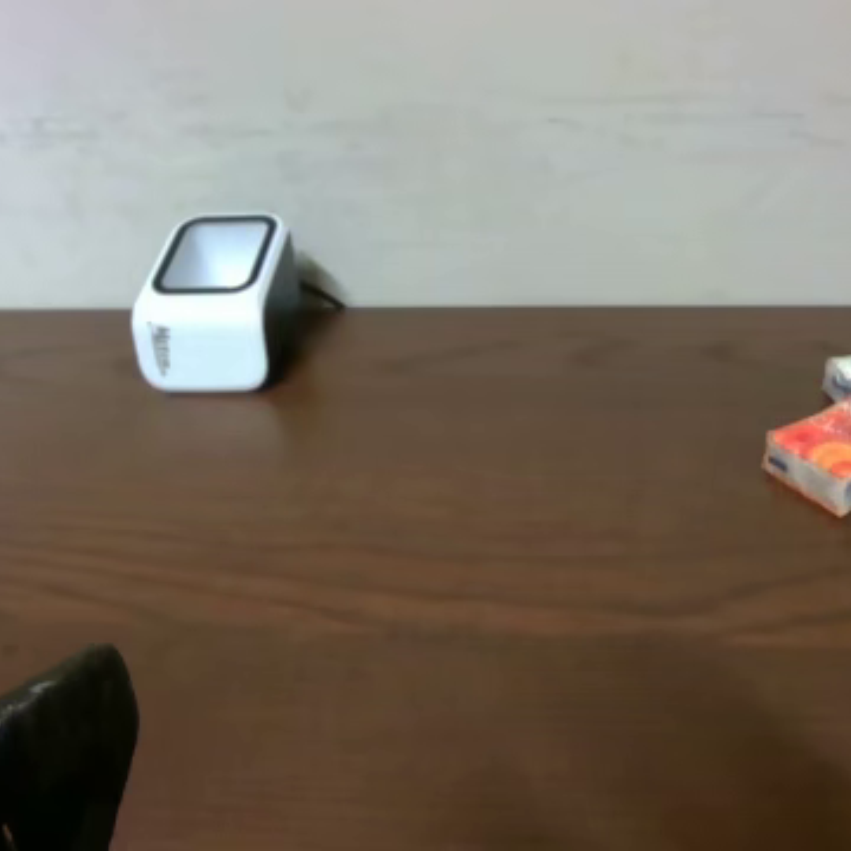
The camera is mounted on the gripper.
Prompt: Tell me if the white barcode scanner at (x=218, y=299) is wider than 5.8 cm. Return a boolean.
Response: True

